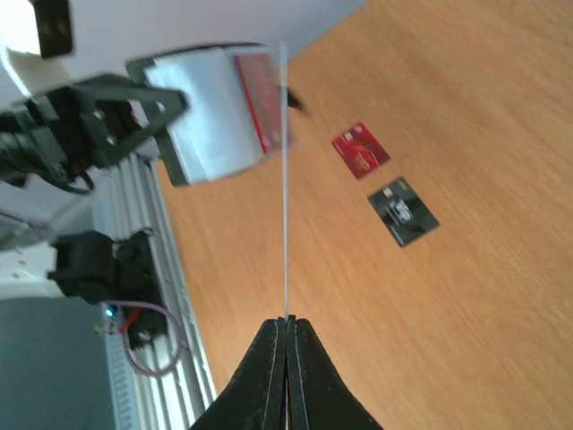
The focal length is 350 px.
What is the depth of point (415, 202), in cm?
43.8
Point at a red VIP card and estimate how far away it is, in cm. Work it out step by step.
Pixel: (359, 148)
Opposite edges: (344, 161), (375, 139)
Size in the image = √((375 - 344)² + (161 - 139)²) = 38 px
Real size ≈ 5.3 cm
Distance from the camera = focal length · real size / size in the image = 350 · 5.3 / 38 = 48.8 cm
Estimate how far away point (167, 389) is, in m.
0.490
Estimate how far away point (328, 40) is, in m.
0.623
